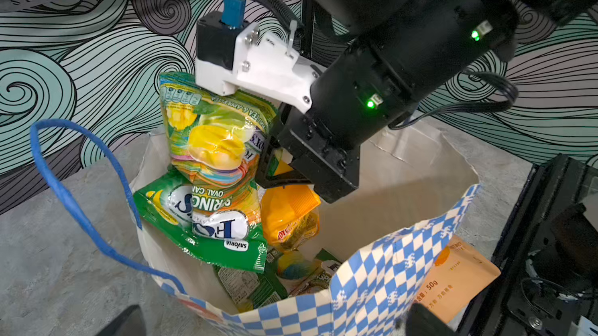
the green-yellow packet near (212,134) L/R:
Left.
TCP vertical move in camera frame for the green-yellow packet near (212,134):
Up.
